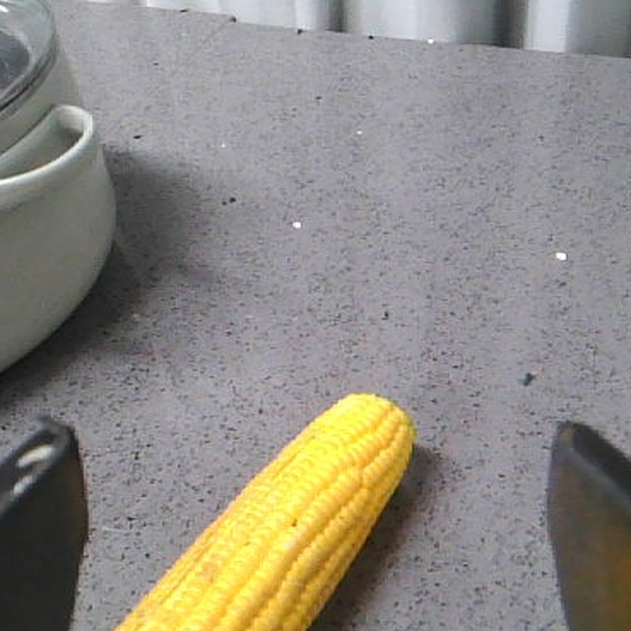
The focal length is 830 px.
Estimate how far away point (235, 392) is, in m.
0.401
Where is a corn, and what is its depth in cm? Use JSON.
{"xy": [226, 616], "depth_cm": 26.7}
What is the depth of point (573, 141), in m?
0.542
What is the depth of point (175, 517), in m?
0.351
